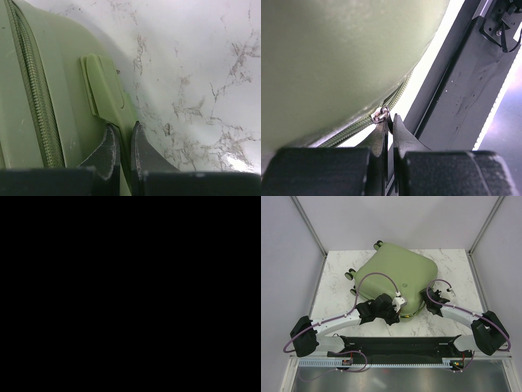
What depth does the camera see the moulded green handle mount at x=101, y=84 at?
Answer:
12.8 cm.
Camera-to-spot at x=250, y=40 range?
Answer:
15.5 cm.
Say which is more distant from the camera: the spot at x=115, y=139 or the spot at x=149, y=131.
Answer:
The spot at x=149, y=131.
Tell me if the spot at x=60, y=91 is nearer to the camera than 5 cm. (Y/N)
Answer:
N.
